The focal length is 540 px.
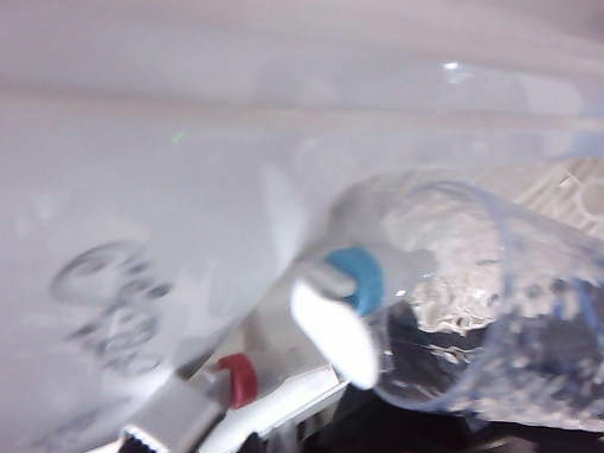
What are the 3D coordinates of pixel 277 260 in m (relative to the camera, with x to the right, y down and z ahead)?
(-0.006, 0.009, 0.140)

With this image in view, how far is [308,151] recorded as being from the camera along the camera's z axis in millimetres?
102

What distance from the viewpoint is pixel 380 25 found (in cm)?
9.1

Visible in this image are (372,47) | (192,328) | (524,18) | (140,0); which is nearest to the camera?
(140,0)

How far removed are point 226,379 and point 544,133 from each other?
0.172 m

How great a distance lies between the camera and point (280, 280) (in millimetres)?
158

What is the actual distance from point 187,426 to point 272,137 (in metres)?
0.114

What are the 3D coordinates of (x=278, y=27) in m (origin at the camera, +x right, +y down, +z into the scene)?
(-0.003, -0.028, 0.077)

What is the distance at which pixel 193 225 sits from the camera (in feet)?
0.350

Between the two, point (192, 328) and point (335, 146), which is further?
point (192, 328)

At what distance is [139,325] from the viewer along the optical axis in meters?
0.138

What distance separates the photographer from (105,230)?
0.312ft

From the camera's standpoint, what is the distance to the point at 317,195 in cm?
11.9

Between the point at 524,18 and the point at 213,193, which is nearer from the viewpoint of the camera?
the point at 213,193

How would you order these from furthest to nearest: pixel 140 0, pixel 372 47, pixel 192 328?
pixel 192 328, pixel 372 47, pixel 140 0

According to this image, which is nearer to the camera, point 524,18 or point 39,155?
point 39,155

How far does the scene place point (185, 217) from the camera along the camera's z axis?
0.337ft

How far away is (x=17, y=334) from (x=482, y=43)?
0.114m

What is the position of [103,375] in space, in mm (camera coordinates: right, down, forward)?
(-59, 44, 161)

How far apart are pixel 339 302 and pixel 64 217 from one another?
8.9 centimetres

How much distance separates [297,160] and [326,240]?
0.057 m

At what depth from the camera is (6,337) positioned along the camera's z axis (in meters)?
0.114

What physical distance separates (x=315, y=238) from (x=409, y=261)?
5.7 cm
